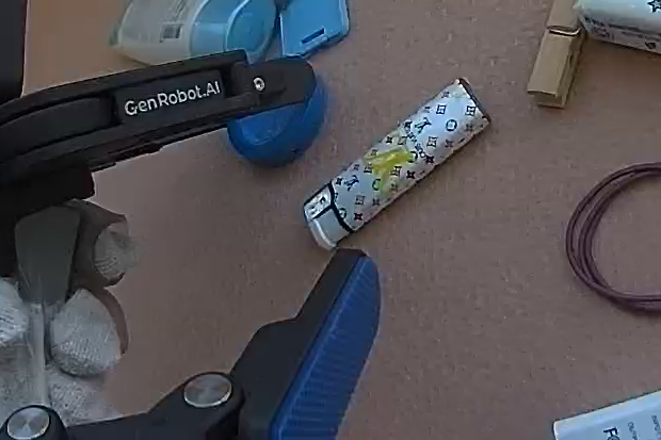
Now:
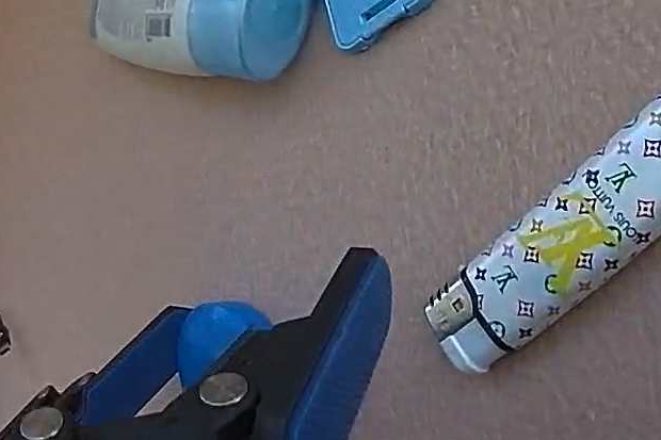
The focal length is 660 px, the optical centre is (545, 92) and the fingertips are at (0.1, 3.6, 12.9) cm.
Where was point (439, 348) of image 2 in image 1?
[308, 230]
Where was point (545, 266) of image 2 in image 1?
[374, 174]
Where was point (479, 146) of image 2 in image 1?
[354, 118]
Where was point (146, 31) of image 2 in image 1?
[161, 35]
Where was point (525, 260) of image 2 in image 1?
[363, 171]
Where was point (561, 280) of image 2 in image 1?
[382, 182]
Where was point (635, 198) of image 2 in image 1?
[427, 136]
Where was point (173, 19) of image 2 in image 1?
[182, 28]
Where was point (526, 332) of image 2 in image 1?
[358, 216]
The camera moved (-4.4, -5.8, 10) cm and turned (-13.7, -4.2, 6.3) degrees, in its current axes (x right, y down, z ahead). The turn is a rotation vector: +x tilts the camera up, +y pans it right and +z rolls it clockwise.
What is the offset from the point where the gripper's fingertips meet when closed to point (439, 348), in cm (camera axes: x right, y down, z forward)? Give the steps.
In image 1: (308, 230)
Lens distortion: large, but it has little effect on this depth
Without the rotation = (308, 230) rotated by (13.7, 4.2, -6.3) degrees = (374, 90)
Parallax in y = 90 - 348 = -258 px
Pixels from centre = 90 - 92 = -2 px
Depth = (focal length · move down - pixels from centre · move ahead) / parallax = (660 · (-5.8) - (-2) · 10) / (-258) = (-3828 - (-20)) / (-258) = -3808 / (-258) = 14.8 cm
Right of the camera ≈ -2.5 cm
Down from the camera ≈ 6.1 cm
Offset = (right, down, depth) - fingertips = (-2.5, 6.1, 14.8) - (0.1, 3.6, 12.9) = (-2.6, 2.5, 1.9) cm
Between the fingers? no
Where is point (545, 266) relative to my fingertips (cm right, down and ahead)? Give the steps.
In image 1: (374, 174)
Lens distortion: small
Without the rotation = (374, 174) rotated by (13.7, 4.2, -6.3) degrees = (427, 31)
Parallax in y = 31 - 266 = -235 px
Pixels from centre = 31 - 92 = -61 px
Depth = (focal length · move down - pixels from centre · move ahead) / parallax = (660 · (-5.8) - (-61) · 10) / (-235) = (-3828 - (-610)) / (-235) = -3218 / (-235) = 13.7 cm
Right of the camera = (x - centre x) · depth / focal length = (545 - 545) · 13.7 / 660 = 0.0 cm
Down from the camera = (y - centre y) · depth / focal length = (266 - 92) · 13.7 / 660 = 3.6 cm
Offset = (right, down, depth) - fingertips = (0.0, 3.6, 13.7) - (0.1, 3.6, 12.9) = (-0.1, 0.0, 0.8) cm
Between the fingers? maybe
